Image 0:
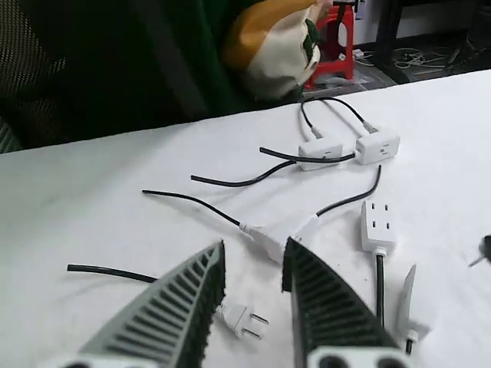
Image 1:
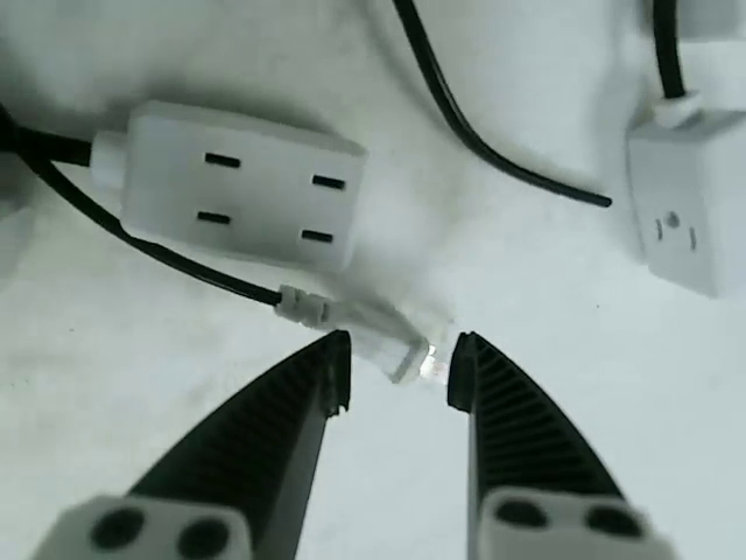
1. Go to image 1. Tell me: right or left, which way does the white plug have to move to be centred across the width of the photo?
right
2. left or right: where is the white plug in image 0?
right
